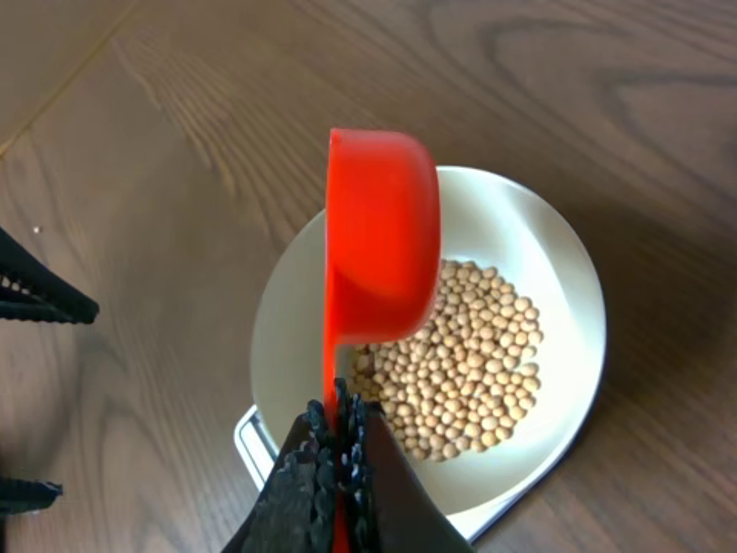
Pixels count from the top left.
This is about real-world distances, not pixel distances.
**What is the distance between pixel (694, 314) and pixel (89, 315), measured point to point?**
roughly 32.1 cm

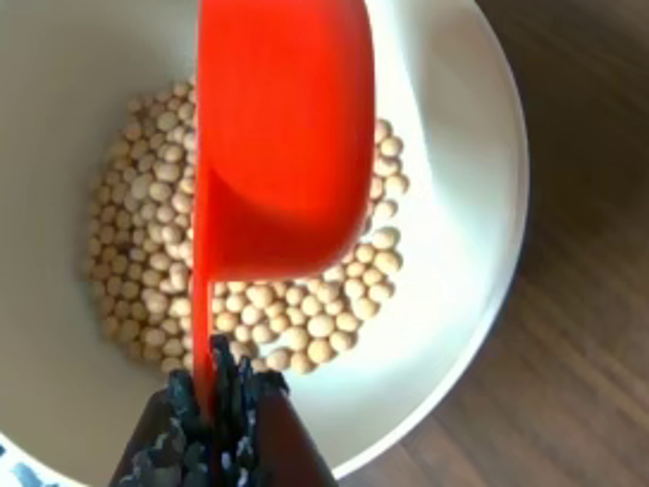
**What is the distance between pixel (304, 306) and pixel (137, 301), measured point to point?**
roughly 5.6 cm

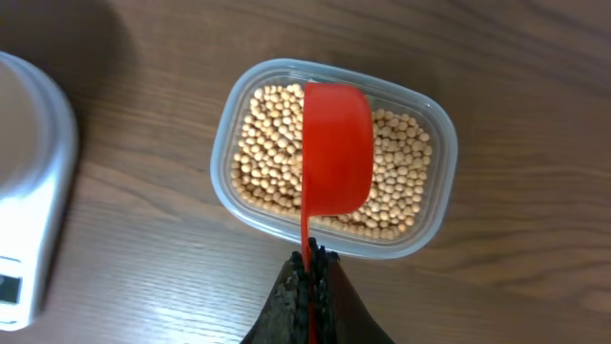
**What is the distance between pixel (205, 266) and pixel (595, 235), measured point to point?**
roughly 35.2 cm

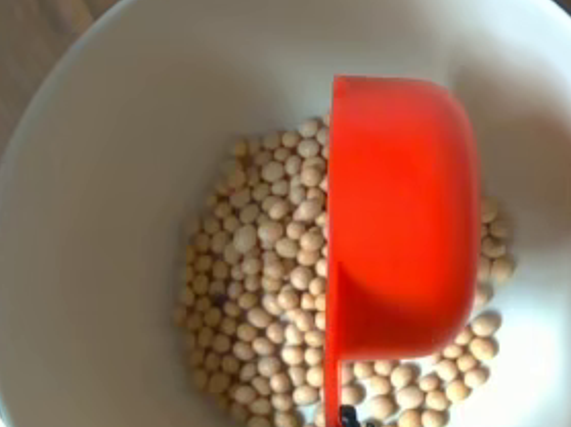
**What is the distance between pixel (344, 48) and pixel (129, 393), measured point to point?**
roughly 12.2 cm

